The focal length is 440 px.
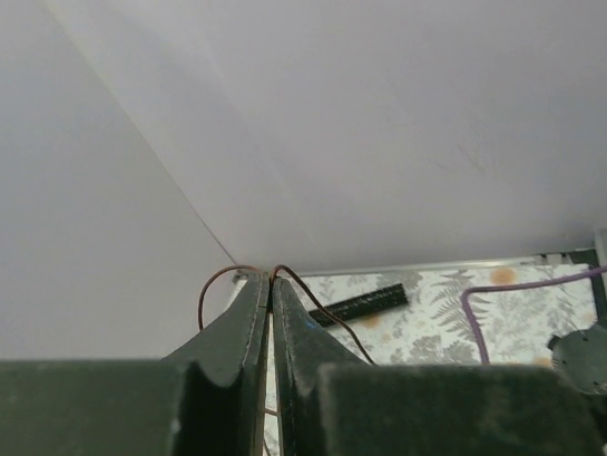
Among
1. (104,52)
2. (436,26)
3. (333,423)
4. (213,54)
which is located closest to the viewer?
(333,423)

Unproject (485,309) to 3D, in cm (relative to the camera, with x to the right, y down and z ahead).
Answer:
(30.0, 13.5, 73.9)

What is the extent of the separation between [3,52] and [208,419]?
80.1cm

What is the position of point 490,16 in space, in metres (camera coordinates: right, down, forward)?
(0.234, -0.265, 0.561)

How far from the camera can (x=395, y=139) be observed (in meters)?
0.73

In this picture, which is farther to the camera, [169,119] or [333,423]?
[169,119]

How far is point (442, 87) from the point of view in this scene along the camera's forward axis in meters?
0.64

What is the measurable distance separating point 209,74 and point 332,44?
22.0 centimetres

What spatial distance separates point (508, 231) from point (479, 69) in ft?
1.02

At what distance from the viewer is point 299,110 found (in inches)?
29.03

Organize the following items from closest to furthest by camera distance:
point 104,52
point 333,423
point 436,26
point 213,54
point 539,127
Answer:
point 333,423, point 436,26, point 539,127, point 213,54, point 104,52

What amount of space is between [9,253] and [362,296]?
0.58 metres

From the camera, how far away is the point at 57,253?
67.9 centimetres

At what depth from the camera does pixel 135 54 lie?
74.2cm

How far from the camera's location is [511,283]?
2.467ft

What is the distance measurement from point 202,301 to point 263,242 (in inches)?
7.52

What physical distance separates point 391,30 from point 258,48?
0.664 feet

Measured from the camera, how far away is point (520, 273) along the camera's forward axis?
76.3cm

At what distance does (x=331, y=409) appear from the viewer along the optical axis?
0.108 feet

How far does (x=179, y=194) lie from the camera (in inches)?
37.25

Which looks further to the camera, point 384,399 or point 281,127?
point 281,127

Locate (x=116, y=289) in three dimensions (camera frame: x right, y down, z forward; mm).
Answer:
(-342, 112, 775)

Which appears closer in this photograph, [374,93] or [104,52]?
[374,93]
